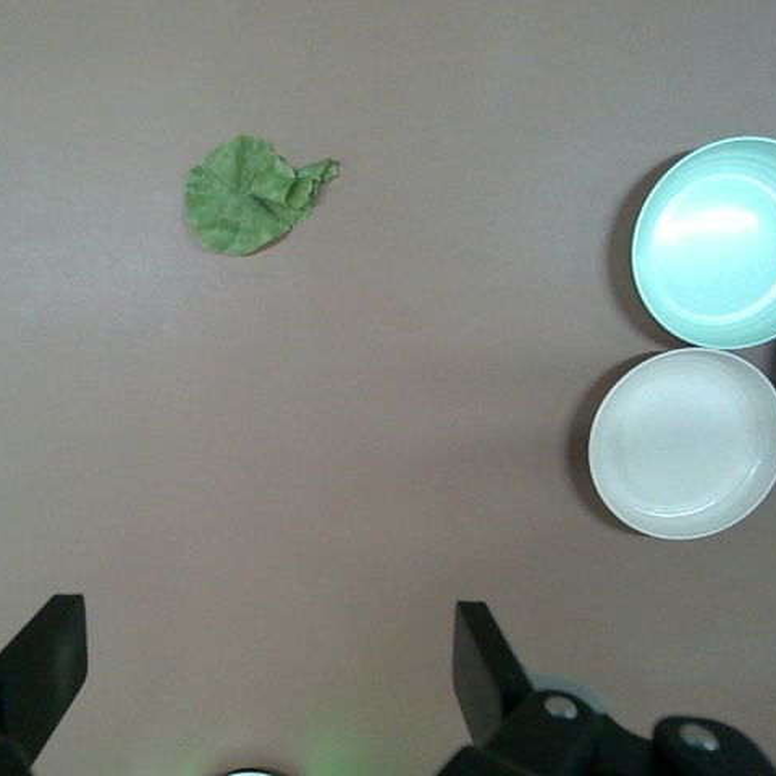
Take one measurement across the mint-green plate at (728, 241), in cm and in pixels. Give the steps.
True size ≈ 19.6 cm
Opposite edges: (727, 139), (727, 348)
Apparent size = 348 − 139 = 209 px
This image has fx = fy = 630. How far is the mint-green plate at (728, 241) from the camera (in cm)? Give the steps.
Distance = focal length × true size ÷ apparent size = 630 × 19.6 ÷ 209 = 59.1 cm
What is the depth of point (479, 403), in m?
0.65
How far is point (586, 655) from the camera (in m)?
0.69
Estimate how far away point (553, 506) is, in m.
0.66
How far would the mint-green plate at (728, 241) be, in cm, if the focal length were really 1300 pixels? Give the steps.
Distance = focal length × true size ÷ apparent size = 1300 × 19.6 ÷ 209 = 121.9 cm
